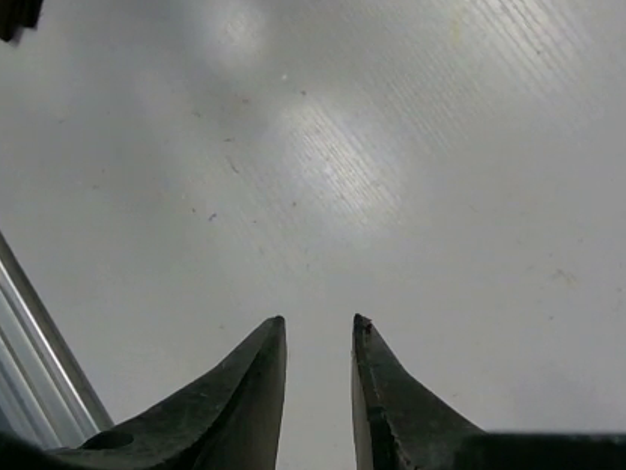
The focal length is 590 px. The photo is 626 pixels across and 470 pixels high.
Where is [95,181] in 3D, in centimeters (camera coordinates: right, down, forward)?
(-16.1, -3.9, 44.7)

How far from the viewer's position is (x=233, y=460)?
90 mm

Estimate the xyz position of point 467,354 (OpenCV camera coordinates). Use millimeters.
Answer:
(86, 67, 325)

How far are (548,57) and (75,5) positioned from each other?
33.5cm

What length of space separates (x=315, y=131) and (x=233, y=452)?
28.6 centimetres

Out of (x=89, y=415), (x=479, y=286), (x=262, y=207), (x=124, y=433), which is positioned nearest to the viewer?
(x=124, y=433)

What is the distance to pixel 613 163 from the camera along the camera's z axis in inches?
11.19

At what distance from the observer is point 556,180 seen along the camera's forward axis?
297 mm

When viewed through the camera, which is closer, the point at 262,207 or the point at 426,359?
the point at 426,359

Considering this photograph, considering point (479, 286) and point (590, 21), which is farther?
point (479, 286)

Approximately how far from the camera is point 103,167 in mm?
443

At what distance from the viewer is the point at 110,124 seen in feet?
1.43

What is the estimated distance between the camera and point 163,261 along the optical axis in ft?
1.39

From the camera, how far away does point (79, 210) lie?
458mm

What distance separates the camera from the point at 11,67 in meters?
0.48

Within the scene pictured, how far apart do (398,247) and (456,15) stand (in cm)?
12.9

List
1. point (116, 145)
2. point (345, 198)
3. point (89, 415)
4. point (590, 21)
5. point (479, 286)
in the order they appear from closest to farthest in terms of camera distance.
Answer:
point (590, 21)
point (479, 286)
point (345, 198)
point (116, 145)
point (89, 415)

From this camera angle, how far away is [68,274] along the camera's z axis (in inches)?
18.50

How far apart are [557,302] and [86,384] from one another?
1.196 ft

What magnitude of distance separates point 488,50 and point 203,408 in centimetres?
27.4

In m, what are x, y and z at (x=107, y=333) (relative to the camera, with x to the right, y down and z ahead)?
(-0.157, 0.076, 0.455)

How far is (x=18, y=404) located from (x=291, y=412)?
268 mm

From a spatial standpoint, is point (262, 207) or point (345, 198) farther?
point (262, 207)
